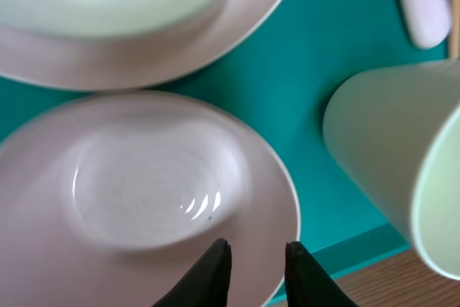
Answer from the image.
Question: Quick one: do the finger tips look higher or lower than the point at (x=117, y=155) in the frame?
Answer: lower

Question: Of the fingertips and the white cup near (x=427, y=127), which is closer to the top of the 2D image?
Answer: the white cup near (x=427, y=127)

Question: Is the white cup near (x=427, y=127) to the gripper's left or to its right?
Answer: right

